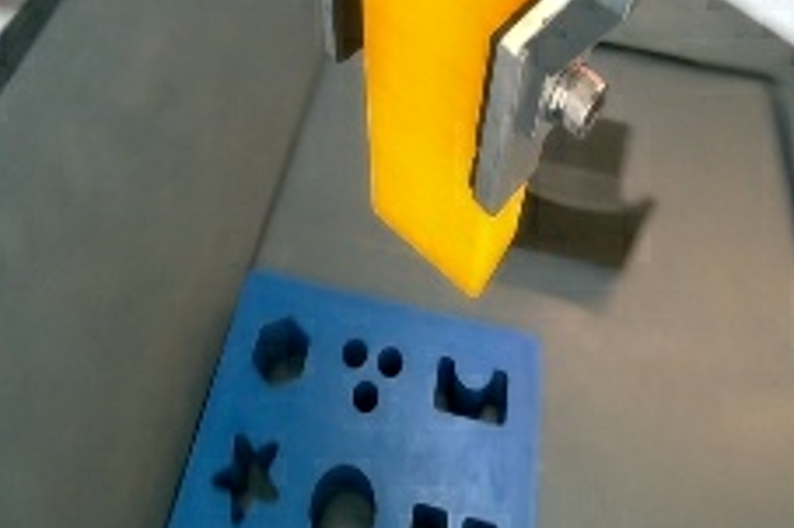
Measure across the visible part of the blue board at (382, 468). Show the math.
Physical size ≈ 22.9 cm
Opposite edges: (189, 462), (532, 474)
Size in the image = √((532 − 189)² + (474 − 462)²) = 343 px
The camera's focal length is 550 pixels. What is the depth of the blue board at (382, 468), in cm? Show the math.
Depth = focal length × physical size ÷ size in the image = 550 × 22.9 ÷ 343 = 36.7 cm
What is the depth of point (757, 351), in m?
0.455
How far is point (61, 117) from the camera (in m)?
0.388
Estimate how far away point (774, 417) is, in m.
0.430
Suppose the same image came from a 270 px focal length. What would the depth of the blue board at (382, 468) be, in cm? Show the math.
Depth = focal length × physical size ÷ size in the image = 270 × 22.9 ÷ 343 = 18.0 cm
